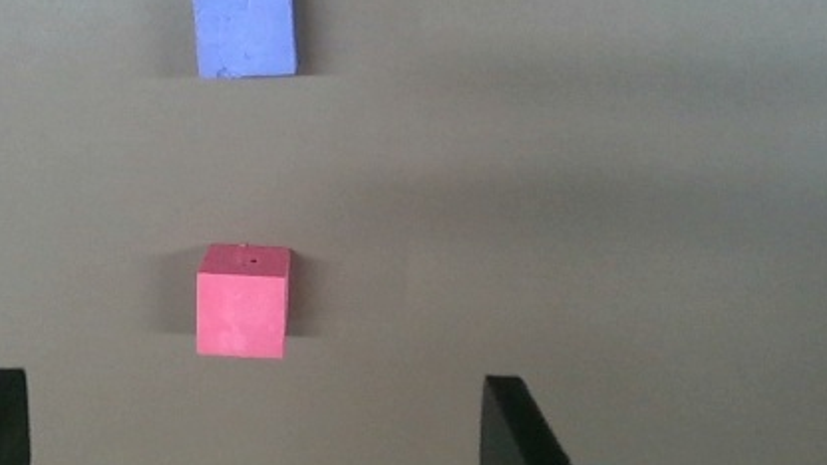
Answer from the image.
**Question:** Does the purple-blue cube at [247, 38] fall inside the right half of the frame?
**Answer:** no

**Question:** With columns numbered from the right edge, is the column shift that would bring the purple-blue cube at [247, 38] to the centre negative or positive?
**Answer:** negative

